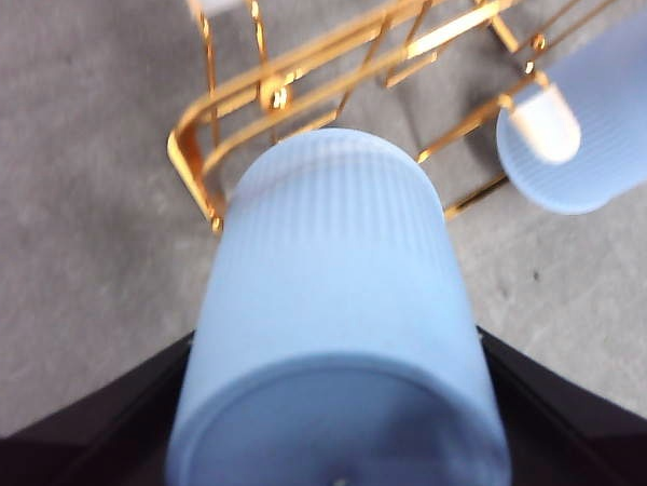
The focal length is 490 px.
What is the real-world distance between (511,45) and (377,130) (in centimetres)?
11.4

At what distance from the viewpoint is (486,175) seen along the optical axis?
0.319 m

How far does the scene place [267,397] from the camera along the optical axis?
0.247 feet

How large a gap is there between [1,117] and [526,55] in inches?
13.04

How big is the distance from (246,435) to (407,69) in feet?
0.953

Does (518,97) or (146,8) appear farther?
(146,8)

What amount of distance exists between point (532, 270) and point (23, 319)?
0.301m

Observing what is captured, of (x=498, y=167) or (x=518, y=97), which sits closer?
(x=518, y=97)

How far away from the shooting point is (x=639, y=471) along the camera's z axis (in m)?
0.066

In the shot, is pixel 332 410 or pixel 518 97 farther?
pixel 518 97

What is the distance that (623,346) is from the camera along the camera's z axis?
0.315 meters

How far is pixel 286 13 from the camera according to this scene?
0.315 m

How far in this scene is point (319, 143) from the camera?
0.399 feet

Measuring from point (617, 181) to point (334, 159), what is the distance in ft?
0.620

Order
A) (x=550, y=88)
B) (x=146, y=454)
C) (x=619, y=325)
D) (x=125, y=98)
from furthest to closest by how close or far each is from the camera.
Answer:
(x=619, y=325) > (x=125, y=98) > (x=550, y=88) > (x=146, y=454)

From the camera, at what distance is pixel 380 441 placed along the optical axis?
3.09 inches

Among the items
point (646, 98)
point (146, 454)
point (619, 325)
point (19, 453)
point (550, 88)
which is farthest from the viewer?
point (619, 325)

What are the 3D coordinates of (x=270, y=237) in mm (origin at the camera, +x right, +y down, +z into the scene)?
(-11, -1, 98)

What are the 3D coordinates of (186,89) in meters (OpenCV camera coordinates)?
(-0.083, -0.093, 0.299)

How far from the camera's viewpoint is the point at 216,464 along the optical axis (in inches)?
3.17

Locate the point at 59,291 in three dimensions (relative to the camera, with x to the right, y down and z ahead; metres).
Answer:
(-0.144, 0.026, 0.274)

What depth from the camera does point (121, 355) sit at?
273 millimetres

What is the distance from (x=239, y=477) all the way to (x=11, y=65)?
0.981ft
